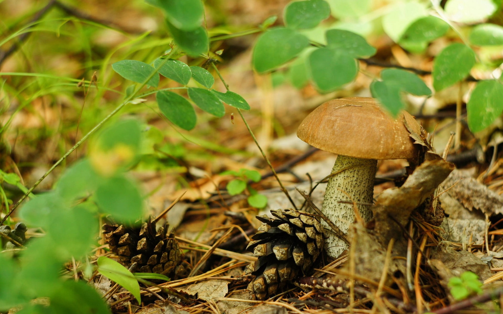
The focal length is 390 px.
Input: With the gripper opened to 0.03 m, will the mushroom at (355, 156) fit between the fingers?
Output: no
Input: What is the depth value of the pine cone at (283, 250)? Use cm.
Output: 20.4 cm
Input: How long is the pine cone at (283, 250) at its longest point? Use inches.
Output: 2.0 in
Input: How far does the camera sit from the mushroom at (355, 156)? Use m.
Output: 0.188 m
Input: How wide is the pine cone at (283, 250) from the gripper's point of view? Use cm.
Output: 3.4 cm
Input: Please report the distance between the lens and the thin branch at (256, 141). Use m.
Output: 0.231 m
